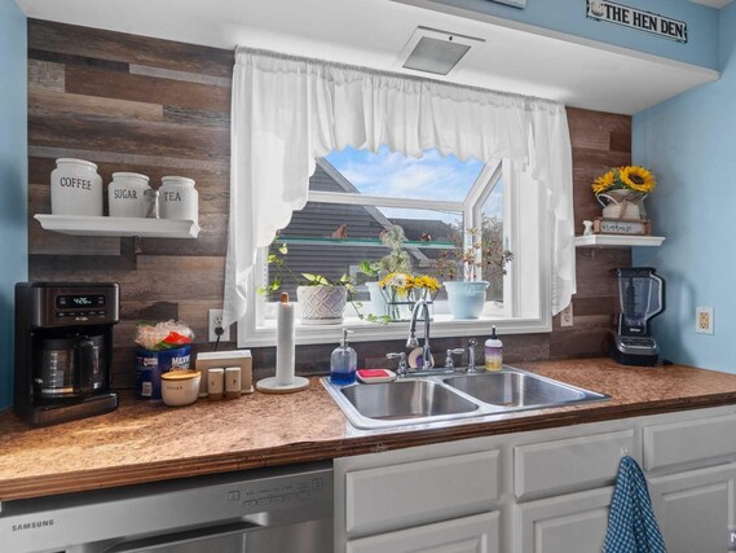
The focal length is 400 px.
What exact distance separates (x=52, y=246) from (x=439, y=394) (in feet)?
4.94

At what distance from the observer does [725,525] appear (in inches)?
56.0

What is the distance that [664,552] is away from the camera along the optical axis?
125 centimetres

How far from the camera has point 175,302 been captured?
60.4 inches

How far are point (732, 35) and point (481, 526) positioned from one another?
87.8 inches

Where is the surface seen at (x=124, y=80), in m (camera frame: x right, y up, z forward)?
(-0.90, 0.72, 1.49)

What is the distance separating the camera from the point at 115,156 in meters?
1.48

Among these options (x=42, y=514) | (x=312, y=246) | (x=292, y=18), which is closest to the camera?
(x=42, y=514)

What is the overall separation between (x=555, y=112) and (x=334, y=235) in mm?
1259

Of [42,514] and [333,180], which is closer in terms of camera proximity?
[42,514]

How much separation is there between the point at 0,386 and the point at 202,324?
60cm

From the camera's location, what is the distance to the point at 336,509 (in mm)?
1022

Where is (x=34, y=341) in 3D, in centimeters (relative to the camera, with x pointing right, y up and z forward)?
(-92, -18, 112)

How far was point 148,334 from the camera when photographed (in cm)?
136

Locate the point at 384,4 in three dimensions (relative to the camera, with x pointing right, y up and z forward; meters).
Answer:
(0.06, 0.89, 1.31)

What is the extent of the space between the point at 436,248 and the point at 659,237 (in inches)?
42.2

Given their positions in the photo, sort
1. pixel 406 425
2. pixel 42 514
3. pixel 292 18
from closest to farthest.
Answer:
pixel 42 514, pixel 406 425, pixel 292 18

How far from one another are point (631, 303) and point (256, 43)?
2.10 m

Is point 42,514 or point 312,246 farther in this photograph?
point 312,246

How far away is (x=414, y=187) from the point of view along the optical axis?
205cm

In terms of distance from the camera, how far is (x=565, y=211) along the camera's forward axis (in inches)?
77.1

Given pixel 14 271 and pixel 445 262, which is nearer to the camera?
pixel 14 271

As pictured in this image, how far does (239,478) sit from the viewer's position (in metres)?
0.95
